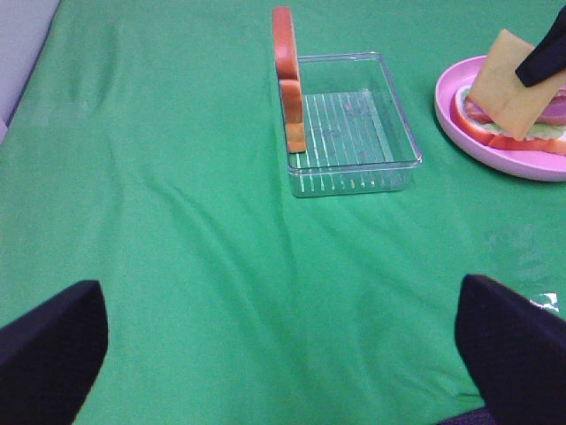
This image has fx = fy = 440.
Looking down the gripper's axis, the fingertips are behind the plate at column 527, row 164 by 0.321 m.
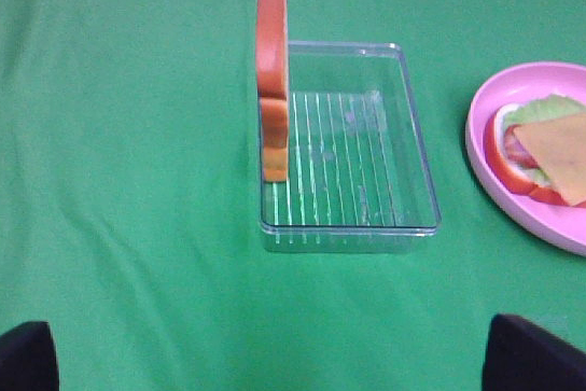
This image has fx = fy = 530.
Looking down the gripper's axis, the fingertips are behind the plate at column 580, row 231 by 0.305 m.
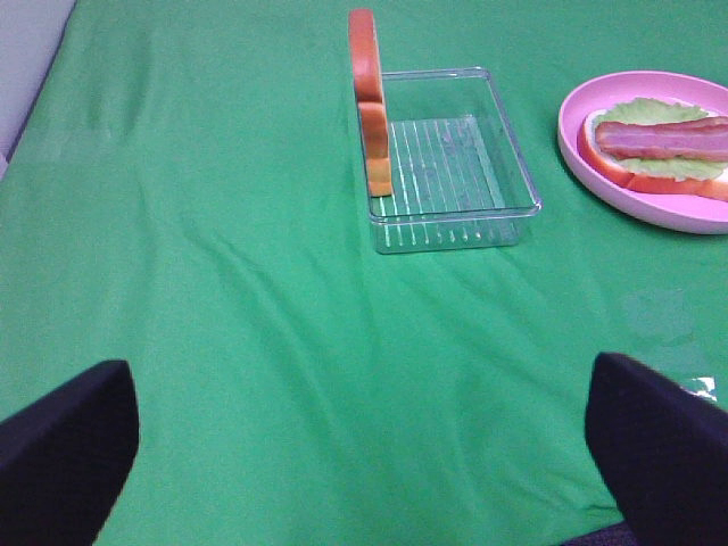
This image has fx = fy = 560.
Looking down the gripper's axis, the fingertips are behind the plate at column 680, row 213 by 0.320 m.
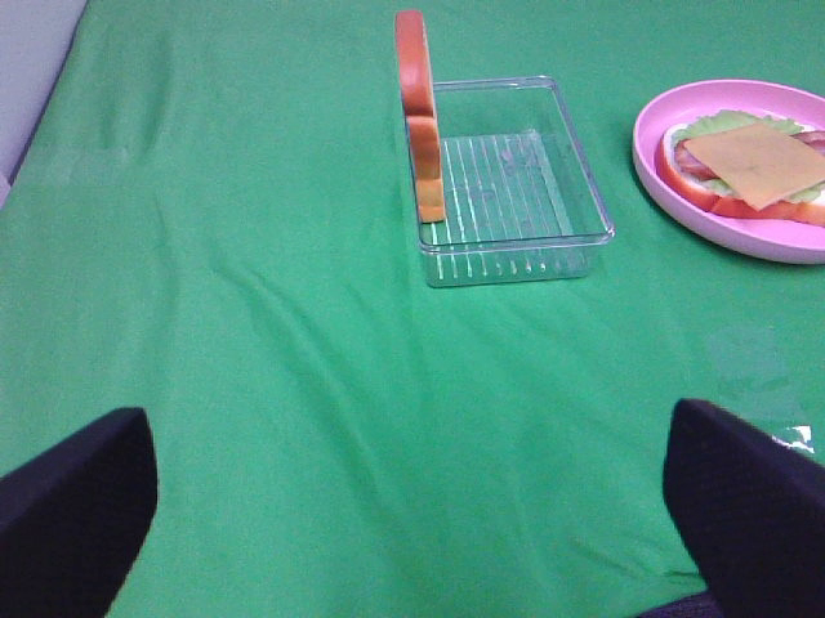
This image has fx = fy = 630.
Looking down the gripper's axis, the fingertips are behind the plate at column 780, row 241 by 0.320 m.
